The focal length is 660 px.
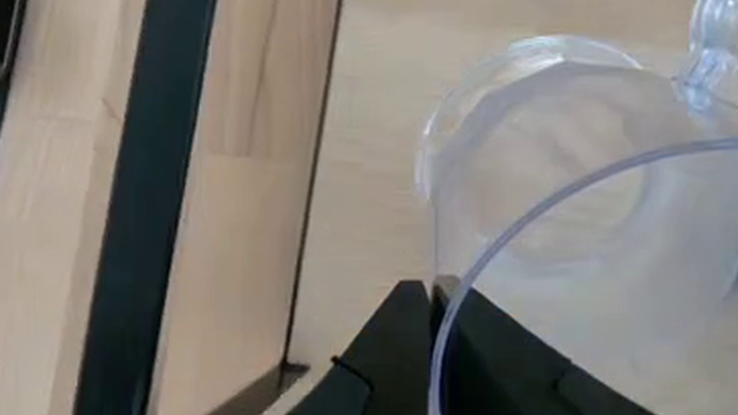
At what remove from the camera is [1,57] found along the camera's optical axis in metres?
0.27

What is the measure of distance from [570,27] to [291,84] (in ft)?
0.38

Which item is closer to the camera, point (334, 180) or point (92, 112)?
point (334, 180)

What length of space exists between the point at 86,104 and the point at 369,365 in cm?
25.1

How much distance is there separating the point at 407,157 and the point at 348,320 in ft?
0.19

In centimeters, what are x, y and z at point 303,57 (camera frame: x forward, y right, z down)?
(27.7, -2.8, -6.3)

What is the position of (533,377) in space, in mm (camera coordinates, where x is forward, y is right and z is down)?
(71, 18, 18)

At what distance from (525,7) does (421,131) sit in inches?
2.22

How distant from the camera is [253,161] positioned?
0.28m

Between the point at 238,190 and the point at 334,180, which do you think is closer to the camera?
the point at 334,180

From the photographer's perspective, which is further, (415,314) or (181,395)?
(181,395)

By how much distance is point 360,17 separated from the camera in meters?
0.23

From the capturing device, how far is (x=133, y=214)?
94mm

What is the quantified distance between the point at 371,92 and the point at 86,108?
135 mm

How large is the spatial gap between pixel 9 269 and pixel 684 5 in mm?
286

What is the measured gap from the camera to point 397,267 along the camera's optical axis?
0.738 ft

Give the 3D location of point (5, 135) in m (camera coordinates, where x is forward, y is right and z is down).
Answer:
(0.286, -0.160, -0.032)

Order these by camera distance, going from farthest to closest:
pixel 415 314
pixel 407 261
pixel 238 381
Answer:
pixel 238 381, pixel 407 261, pixel 415 314

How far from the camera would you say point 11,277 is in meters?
0.28

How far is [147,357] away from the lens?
0.307 ft

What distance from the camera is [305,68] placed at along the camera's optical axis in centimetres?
27.7

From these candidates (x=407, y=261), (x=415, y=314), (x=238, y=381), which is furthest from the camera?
(x=238, y=381)

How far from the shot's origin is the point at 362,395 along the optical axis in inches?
2.62
